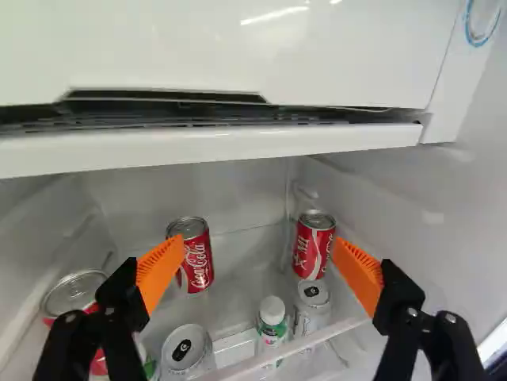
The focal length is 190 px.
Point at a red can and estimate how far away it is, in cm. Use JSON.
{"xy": [193, 263], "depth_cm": 25.6}
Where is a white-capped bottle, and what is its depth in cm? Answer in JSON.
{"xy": [272, 311], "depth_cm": 29.9}
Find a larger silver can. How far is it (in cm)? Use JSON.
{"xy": [187, 350], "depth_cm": 23.6}
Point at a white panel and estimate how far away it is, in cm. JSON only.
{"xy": [238, 59], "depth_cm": 8.1}
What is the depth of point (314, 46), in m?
0.088
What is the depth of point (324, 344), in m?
0.371
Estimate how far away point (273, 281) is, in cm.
48.3
